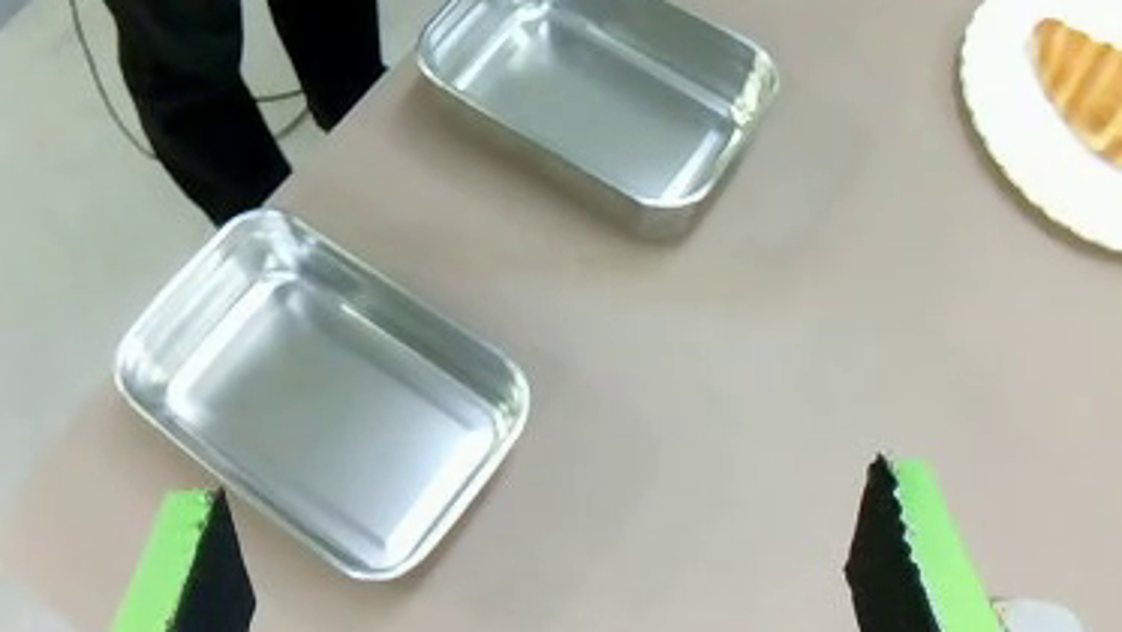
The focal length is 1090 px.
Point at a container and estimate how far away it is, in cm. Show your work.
Position in the image: (323, 389)
Opposite edges: (242, 495), (399, 285)
Apparent size = √((399 − 242)² + (495 − 285)²) = 262 px
True size ≈ 13.0 cm
Depth = focal length × true size / apparent size = 1090 × 13.0 / 262 = 54.1 cm
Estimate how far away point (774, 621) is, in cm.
49.7
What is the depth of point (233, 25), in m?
1.162
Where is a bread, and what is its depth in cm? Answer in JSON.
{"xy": [1117, 94], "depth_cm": 60.1}
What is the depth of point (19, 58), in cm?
183.6
